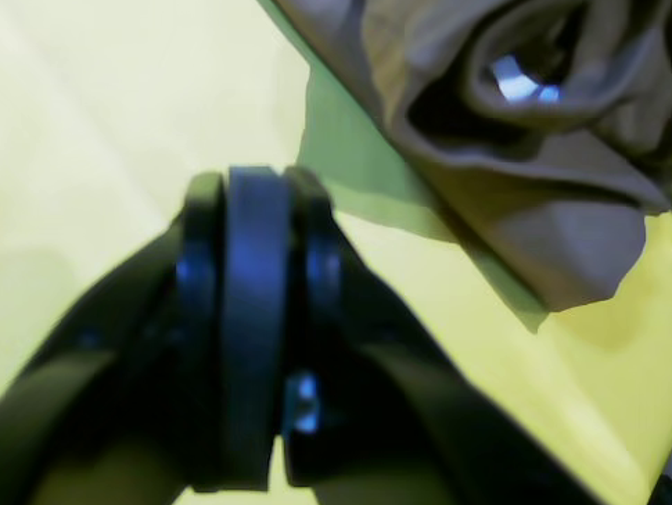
<question>Which one is closer to the lens, pixel x=593, y=226 or pixel x=4, y=322, in this image?</question>
<answer>Pixel x=4, y=322</answer>
<question>Check whether the distance from the camera to pixel x=72, y=269 exceeds 300 millimetres.</question>
<answer>No</answer>
<question>Do you think pixel x=85, y=369 or pixel x=306, y=75 is closer to the camera?</question>
<answer>Pixel x=85, y=369</answer>
<question>In three-dimensional space, how far apart are pixel x=72, y=269 and pixel x=78, y=329 in millimeters?</question>
<answer>About 95 millimetres</answer>
<question>Pixel x=78, y=329 or pixel x=144, y=135: which one is nearer the camera?</question>
<answer>Pixel x=78, y=329</answer>
